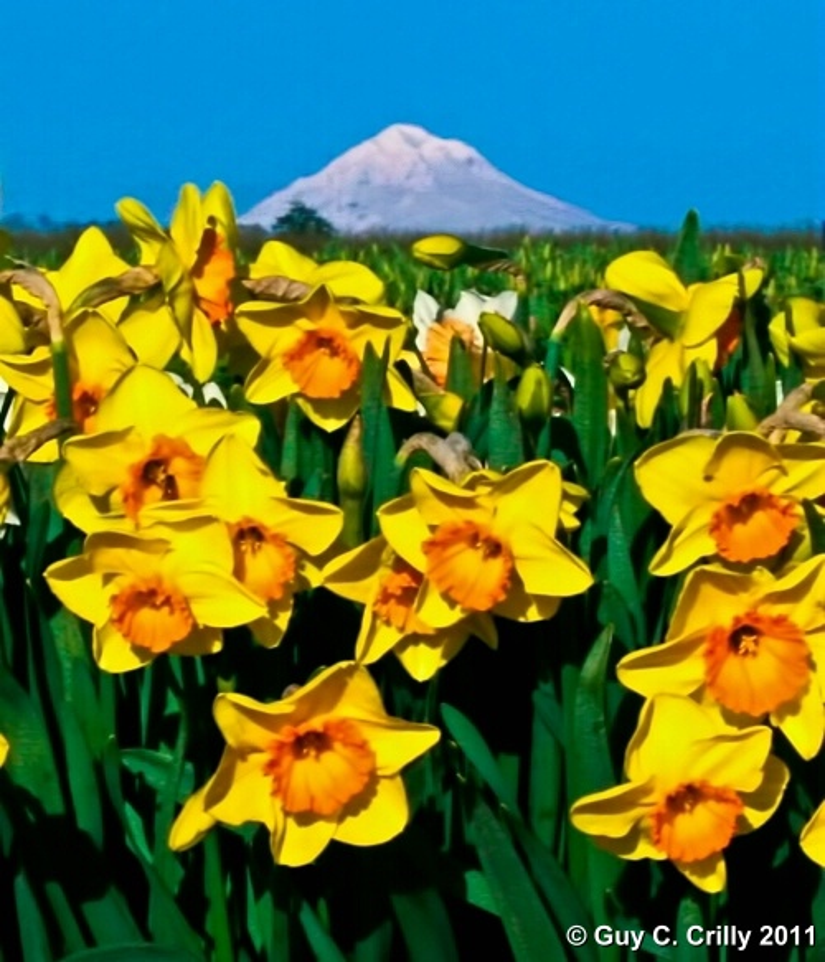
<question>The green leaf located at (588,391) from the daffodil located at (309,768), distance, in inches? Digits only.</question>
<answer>10.8</answer>
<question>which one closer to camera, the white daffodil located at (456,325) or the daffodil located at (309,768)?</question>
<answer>daffodil</answer>
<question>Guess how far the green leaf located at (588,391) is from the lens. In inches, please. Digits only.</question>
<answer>42.9</answer>
